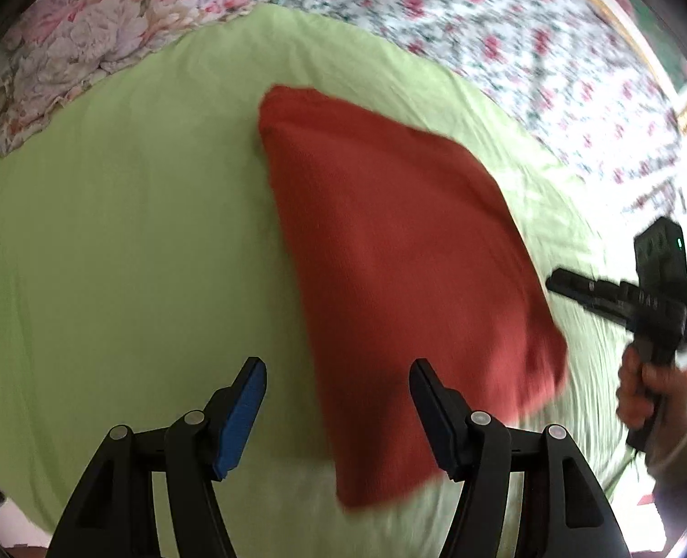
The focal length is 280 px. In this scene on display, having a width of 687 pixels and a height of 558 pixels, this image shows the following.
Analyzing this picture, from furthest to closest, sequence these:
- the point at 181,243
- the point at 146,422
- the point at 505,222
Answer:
1. the point at 505,222
2. the point at 181,243
3. the point at 146,422

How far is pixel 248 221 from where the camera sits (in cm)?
19.0

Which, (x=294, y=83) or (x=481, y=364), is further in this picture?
(x=294, y=83)

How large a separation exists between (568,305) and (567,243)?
0.407 ft

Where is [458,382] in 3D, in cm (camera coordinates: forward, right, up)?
(14.4, 6.6, -5.9)

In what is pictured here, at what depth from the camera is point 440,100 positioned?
13.25 inches

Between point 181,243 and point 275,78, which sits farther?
point 275,78

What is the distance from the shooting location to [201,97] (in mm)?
223

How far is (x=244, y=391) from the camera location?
0.086 metres

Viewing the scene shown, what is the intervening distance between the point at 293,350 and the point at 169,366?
7.7 centimetres

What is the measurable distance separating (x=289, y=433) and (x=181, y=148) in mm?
237

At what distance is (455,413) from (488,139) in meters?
0.422

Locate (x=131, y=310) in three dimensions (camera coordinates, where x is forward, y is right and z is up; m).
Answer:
(0.137, -0.132, -0.018)

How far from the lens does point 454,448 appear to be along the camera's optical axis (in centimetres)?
6.3

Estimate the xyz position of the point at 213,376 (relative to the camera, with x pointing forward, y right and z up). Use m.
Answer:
(0.143, -0.075, -0.056)

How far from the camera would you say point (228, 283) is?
168mm

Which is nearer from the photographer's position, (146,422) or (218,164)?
(146,422)

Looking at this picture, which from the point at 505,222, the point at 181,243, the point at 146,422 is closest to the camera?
the point at 146,422

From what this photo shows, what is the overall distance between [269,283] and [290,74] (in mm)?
269

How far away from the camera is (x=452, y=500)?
14.2 cm

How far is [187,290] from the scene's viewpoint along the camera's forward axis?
0.157m

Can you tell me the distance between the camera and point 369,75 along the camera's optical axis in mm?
310

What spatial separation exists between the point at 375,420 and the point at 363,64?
1.376ft
